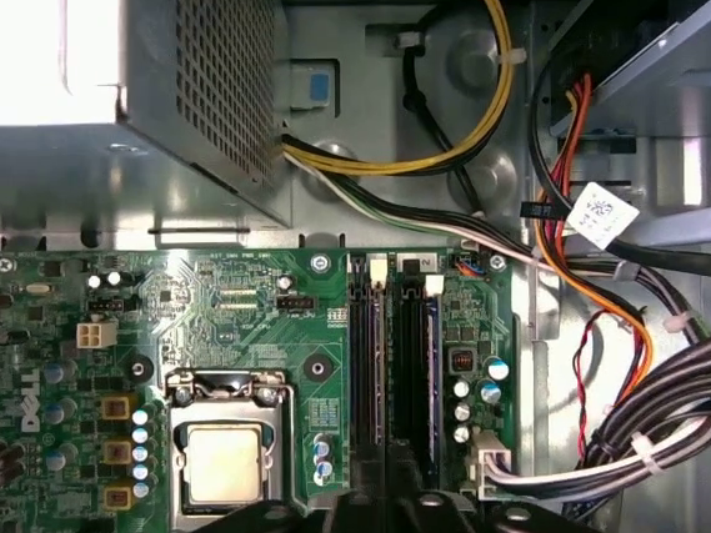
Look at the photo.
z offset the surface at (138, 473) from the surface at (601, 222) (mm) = 70
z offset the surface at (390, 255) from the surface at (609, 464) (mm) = 58
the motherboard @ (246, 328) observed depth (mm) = 205
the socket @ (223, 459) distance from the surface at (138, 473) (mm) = 34
